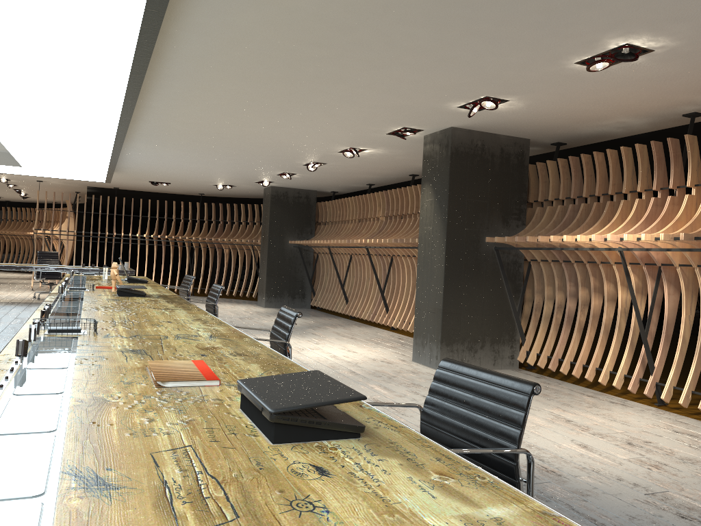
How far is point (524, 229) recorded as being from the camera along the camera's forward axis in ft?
24.0

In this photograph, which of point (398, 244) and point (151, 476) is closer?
point (151, 476)

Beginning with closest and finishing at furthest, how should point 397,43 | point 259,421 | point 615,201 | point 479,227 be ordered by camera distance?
1. point 259,421
2. point 397,43
3. point 615,201
4. point 479,227

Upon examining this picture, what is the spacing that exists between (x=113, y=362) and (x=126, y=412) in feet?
2.57

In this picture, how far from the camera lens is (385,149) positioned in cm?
856

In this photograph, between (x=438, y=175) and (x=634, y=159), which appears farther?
(x=634, y=159)

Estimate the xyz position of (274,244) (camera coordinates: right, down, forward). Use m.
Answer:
(-1.74, -0.18, 13.87)

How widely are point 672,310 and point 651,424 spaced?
1308mm

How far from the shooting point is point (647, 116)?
600 centimetres

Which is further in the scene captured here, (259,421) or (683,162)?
(683,162)

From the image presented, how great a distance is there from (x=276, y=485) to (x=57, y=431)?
0.62 m

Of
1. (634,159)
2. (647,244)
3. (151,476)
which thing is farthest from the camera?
(634,159)

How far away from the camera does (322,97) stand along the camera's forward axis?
5.96m

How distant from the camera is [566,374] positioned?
21.8 ft

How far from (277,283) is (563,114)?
8939 millimetres

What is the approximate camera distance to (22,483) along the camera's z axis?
1143 millimetres

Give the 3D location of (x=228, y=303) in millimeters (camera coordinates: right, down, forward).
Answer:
(-2889, 1210, 14350)

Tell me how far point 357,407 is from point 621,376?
194 inches

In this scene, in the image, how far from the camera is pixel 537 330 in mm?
12122

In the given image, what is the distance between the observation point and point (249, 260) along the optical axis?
16.1 metres

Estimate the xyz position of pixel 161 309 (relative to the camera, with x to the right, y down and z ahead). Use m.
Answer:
(-1.43, 0.43, 4.59)

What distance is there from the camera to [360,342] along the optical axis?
884 centimetres

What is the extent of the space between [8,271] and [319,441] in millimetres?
26325
